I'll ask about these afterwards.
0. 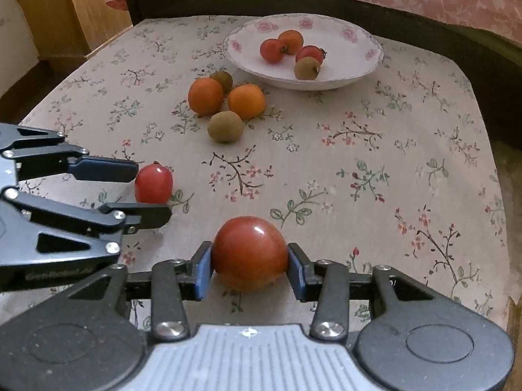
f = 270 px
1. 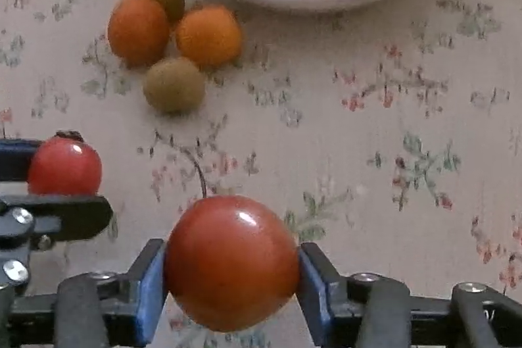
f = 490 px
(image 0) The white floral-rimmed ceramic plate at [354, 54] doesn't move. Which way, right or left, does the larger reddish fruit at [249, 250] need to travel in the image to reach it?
right

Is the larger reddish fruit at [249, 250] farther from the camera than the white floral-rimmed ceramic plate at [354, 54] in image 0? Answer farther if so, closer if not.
closer

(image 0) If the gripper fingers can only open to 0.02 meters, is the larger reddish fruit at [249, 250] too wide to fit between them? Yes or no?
Yes.

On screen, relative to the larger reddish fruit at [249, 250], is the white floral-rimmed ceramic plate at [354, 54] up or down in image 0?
up

